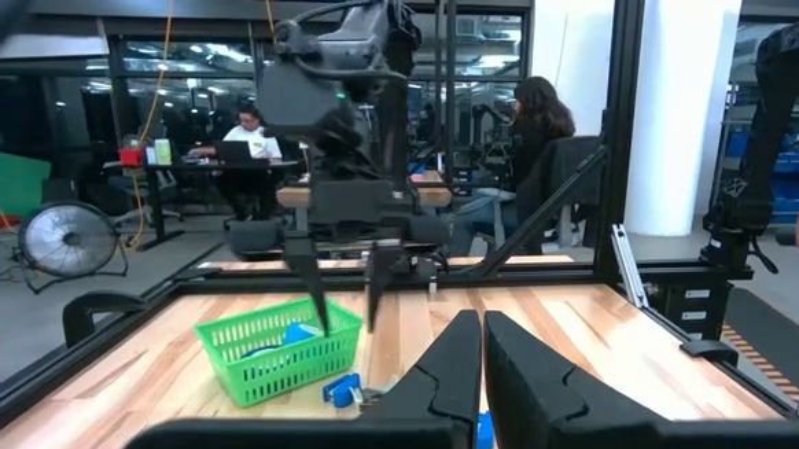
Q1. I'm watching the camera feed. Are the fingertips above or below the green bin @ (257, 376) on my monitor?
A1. above

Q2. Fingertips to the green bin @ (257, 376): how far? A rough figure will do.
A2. 38 centimetres

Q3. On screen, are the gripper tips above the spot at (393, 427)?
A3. yes

